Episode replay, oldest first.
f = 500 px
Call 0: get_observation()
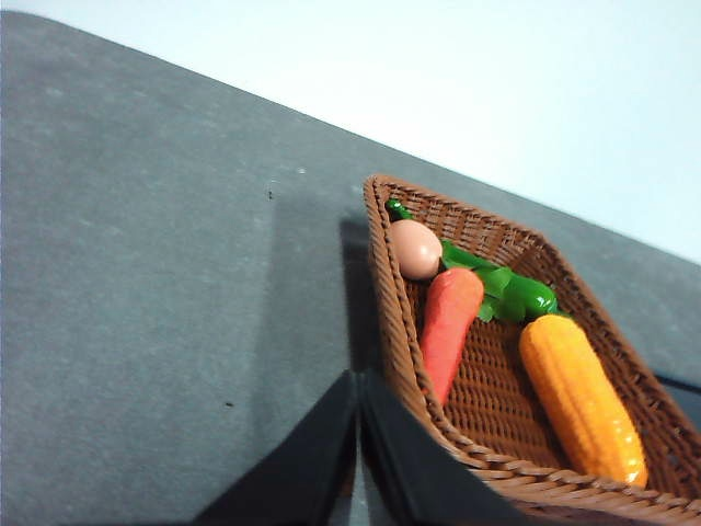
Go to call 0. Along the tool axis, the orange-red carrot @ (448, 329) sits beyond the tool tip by 7 inches.
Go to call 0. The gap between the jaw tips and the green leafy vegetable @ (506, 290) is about 12 inches.
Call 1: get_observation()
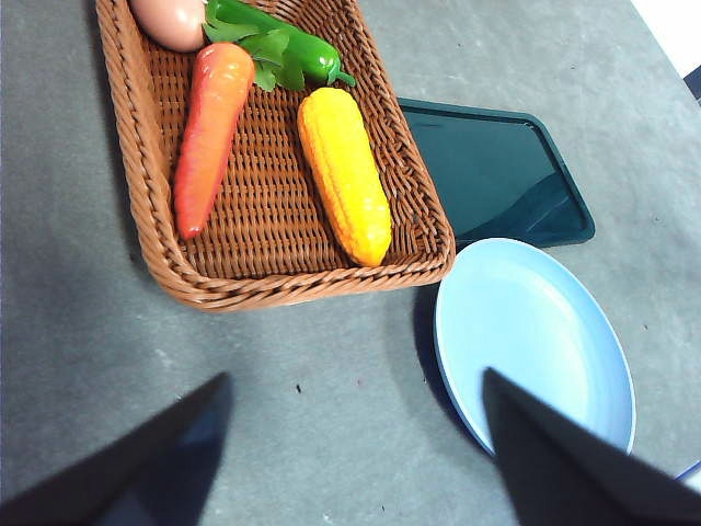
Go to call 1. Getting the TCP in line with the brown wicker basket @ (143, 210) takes 4 inches left and 0 inches up.
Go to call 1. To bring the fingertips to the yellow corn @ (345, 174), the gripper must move 0 inches left, 0 inches up and 9 inches forward.
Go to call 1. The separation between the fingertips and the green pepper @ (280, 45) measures 12 inches.
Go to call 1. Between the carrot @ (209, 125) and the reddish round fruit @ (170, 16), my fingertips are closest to the carrot.
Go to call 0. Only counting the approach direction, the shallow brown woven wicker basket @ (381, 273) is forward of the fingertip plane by 7 inches.
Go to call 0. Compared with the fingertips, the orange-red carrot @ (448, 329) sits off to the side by 2 inches right.
